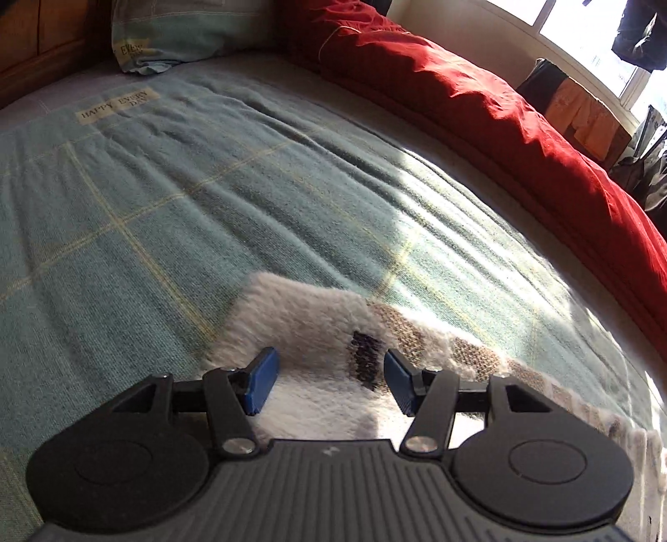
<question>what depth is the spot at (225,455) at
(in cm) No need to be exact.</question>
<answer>approximately 6 cm</answer>
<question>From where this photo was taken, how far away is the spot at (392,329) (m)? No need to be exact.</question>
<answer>approximately 0.19 m</answer>
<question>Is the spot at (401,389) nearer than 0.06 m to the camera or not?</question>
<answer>no</answer>
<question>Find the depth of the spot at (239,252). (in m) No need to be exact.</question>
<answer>approximately 0.20 m</answer>
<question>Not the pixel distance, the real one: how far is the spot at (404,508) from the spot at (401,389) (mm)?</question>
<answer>approximately 73 mm</answer>
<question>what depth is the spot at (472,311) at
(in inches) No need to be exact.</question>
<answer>approximately 9 in</answer>
